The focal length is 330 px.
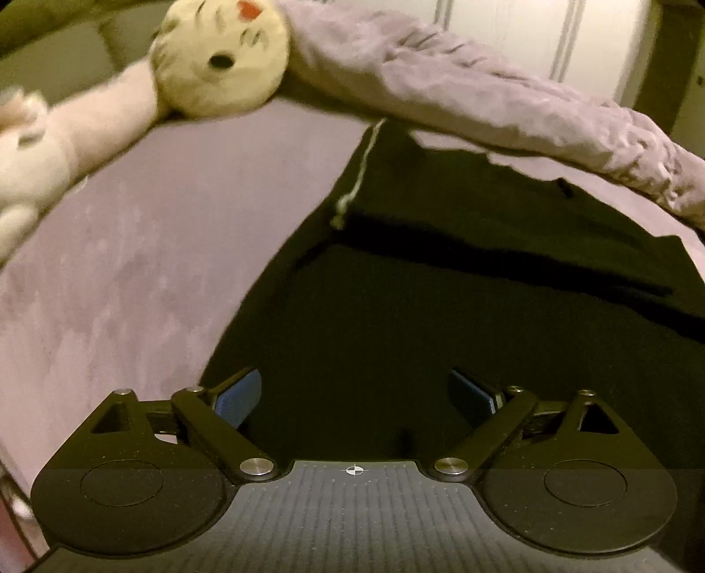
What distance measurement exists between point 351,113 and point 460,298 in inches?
17.28

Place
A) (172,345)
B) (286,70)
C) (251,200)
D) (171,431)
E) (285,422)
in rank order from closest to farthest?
(171,431), (285,422), (172,345), (251,200), (286,70)

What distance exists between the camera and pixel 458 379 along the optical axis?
0.122m

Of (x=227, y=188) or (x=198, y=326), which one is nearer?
(x=198, y=326)

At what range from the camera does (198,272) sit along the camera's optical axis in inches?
10.01

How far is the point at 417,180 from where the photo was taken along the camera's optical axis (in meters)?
0.360

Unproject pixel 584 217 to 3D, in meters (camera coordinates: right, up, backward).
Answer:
(0.324, 0.104, -0.372)

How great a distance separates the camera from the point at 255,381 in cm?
12.0

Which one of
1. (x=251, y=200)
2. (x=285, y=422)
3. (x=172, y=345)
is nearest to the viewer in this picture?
(x=285, y=422)

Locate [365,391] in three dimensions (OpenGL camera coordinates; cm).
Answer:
(0.7, -6.0, -19.1)

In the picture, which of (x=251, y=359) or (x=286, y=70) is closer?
(x=251, y=359)

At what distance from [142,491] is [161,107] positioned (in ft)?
2.005

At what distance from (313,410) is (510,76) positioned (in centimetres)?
95.3

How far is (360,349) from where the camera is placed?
20.9 cm

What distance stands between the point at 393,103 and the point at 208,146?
0.303 m

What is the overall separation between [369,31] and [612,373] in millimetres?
634

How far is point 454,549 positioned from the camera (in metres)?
0.039

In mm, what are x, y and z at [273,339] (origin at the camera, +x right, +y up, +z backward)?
(-50, -30, -202)

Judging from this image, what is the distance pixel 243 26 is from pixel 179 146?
0.858 ft

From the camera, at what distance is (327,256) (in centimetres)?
25.9

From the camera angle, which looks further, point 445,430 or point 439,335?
point 439,335

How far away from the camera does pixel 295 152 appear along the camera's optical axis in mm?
412

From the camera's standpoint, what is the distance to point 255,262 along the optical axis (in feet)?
0.882
